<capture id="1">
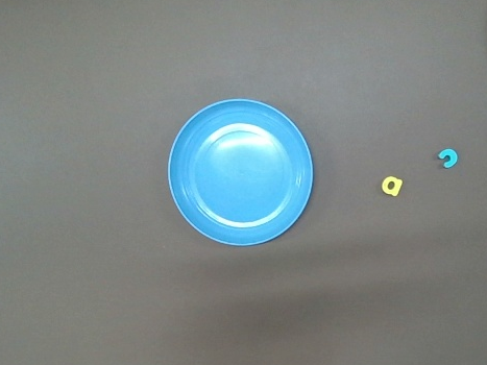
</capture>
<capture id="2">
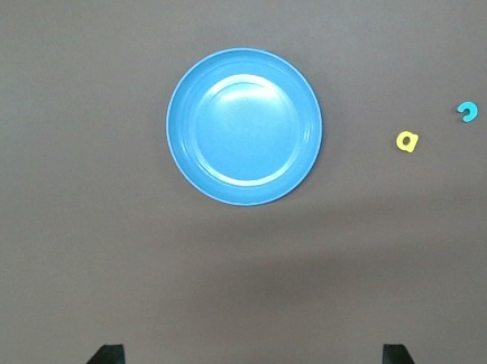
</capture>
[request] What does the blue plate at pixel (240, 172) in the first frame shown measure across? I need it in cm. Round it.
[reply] Maybe 20 cm.
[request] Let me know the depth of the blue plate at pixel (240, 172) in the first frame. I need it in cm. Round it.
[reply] Roughly 56 cm.
